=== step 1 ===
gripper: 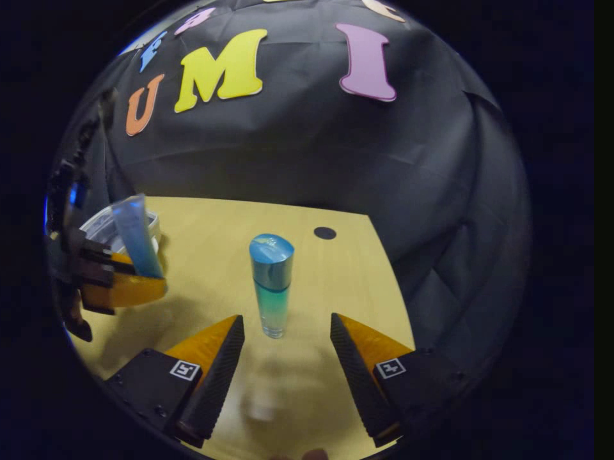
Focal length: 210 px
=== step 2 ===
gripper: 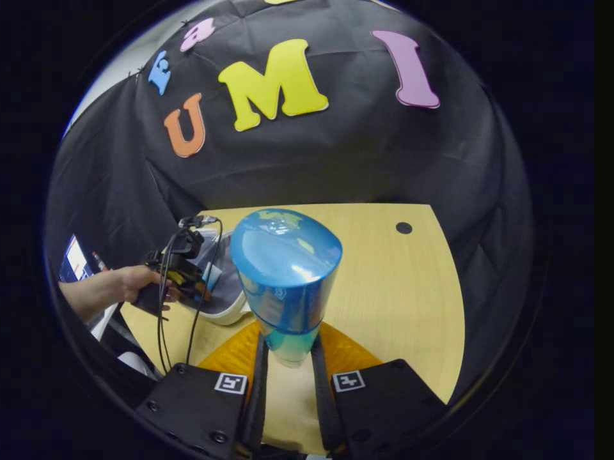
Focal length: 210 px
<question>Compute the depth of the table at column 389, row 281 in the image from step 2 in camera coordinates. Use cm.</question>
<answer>about 46.5 centimeters</answer>
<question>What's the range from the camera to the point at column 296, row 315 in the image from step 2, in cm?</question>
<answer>about 6.8 centimeters</answer>
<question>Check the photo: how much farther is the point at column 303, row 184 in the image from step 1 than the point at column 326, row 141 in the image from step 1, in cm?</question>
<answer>about 8.7 centimeters</answer>
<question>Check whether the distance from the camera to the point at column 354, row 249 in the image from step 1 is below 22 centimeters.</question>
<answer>no</answer>
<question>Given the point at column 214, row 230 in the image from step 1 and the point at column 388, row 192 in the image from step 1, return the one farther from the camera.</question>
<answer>the point at column 388, row 192 in the image from step 1</answer>
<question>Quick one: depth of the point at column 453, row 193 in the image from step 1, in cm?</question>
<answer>about 66.0 centimeters</answer>
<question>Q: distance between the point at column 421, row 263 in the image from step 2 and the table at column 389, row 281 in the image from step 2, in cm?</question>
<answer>about 11.4 centimeters</answer>
